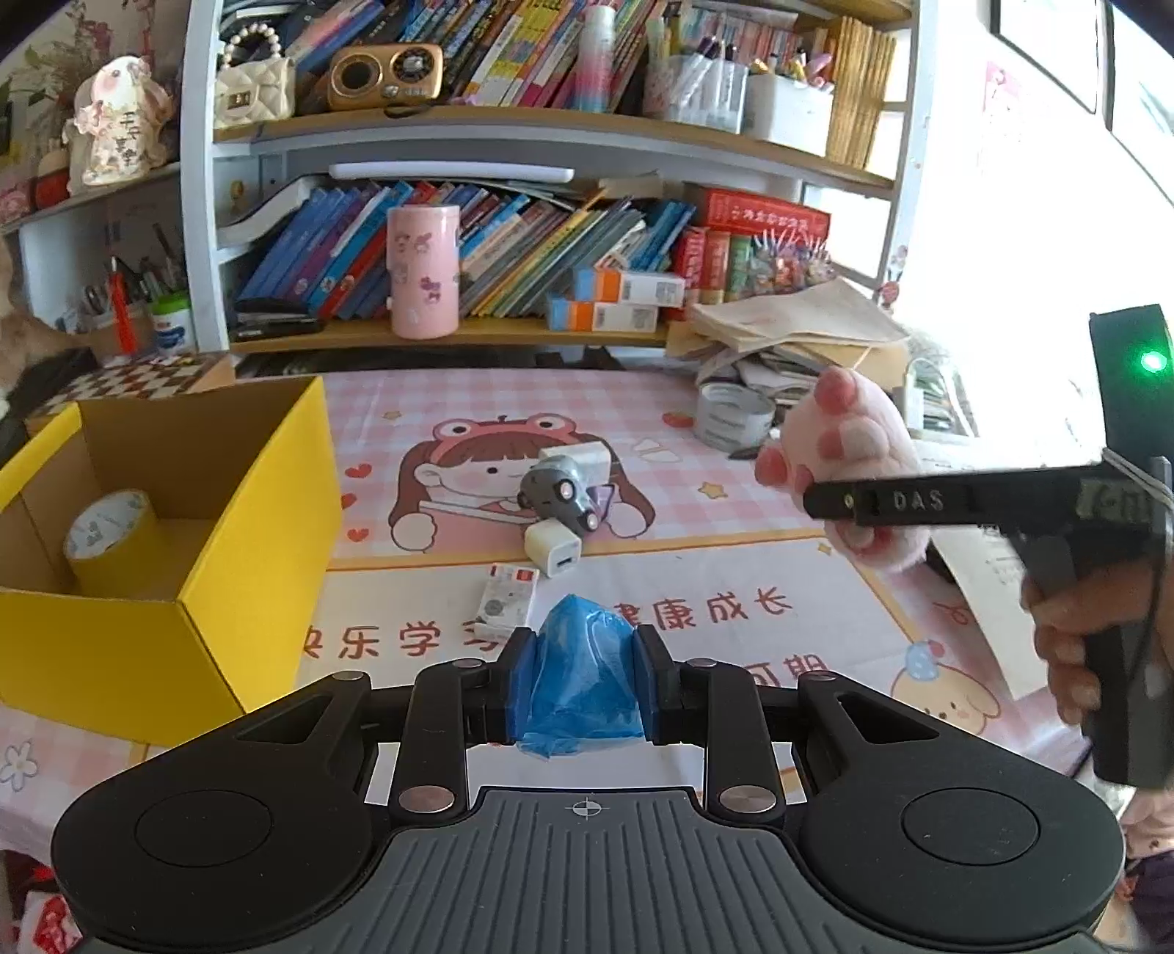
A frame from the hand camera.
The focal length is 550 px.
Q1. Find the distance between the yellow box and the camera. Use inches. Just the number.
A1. 13.9

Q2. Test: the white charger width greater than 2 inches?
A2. no

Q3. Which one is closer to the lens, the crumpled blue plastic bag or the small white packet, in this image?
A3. crumpled blue plastic bag

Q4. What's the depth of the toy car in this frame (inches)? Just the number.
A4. 14.0

